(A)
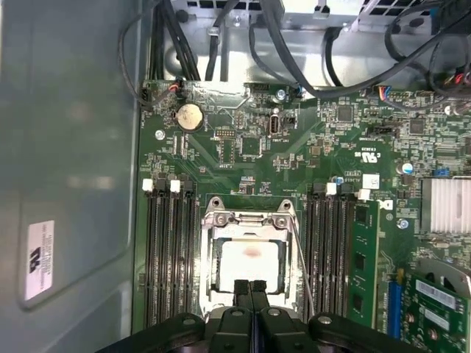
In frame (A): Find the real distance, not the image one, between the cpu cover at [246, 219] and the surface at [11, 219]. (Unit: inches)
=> 5.9in.
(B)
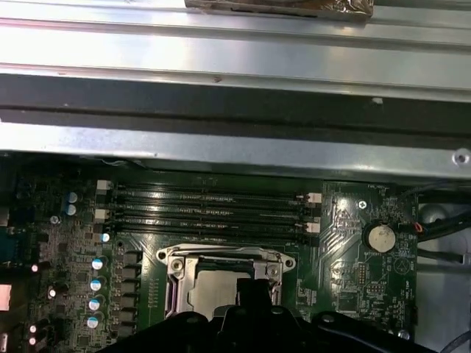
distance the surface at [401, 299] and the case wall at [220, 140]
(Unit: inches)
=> 8.5in.
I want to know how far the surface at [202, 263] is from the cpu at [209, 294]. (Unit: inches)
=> 0.9in.
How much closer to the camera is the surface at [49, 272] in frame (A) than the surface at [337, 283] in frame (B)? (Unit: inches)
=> 3.5in.
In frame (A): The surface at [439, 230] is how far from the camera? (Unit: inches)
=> 8.7in.
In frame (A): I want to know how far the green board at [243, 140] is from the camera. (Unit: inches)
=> 9.1in.
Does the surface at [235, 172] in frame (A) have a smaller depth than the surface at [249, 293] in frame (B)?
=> No.
